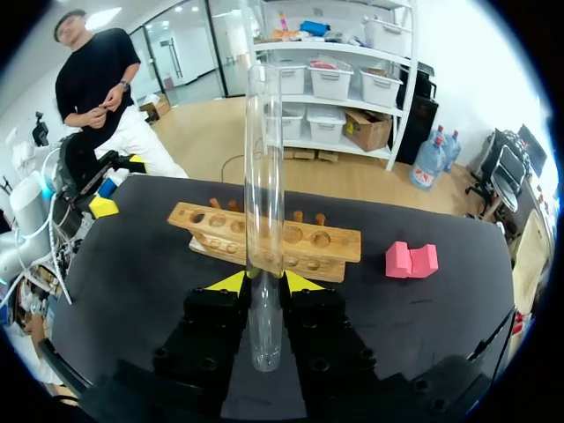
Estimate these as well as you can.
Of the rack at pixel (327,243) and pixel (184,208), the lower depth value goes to the rack at pixel (327,243).
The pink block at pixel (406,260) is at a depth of two hundred one millimetres.
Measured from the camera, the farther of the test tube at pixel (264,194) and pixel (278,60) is pixel (278,60).
